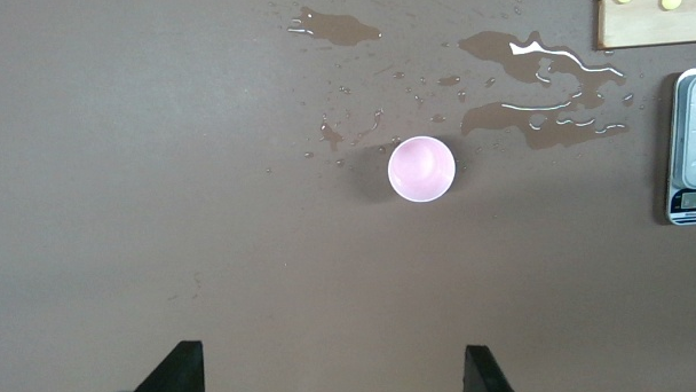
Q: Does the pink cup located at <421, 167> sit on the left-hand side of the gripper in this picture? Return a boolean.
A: false
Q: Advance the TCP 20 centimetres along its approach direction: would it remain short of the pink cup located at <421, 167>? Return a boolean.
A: true
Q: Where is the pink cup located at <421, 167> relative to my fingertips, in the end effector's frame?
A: right 8.7 centimetres, up 7.0 centimetres, forward 43.0 centimetres
